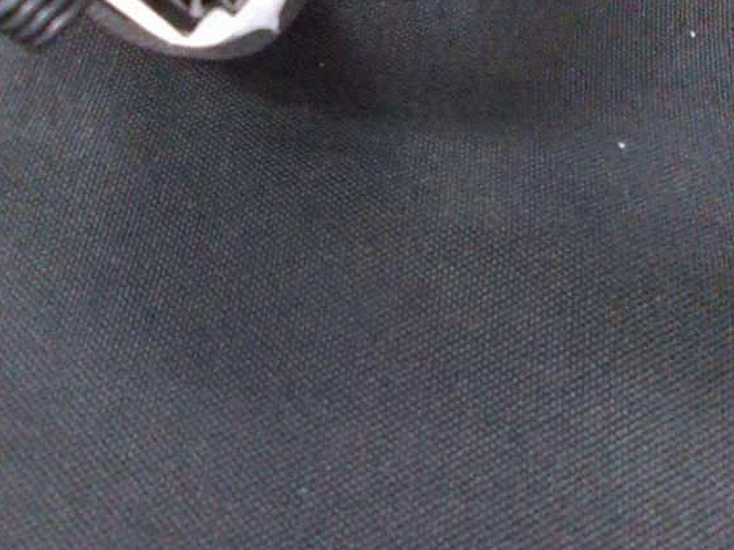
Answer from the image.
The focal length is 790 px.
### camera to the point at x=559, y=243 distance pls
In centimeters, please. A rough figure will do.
10 cm

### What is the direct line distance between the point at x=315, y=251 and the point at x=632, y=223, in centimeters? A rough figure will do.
4 cm

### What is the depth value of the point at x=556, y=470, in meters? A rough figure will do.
0.09 m

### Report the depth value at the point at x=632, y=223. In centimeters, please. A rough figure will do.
11 cm

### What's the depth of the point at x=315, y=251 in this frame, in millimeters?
102 mm

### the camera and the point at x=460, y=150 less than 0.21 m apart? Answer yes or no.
yes

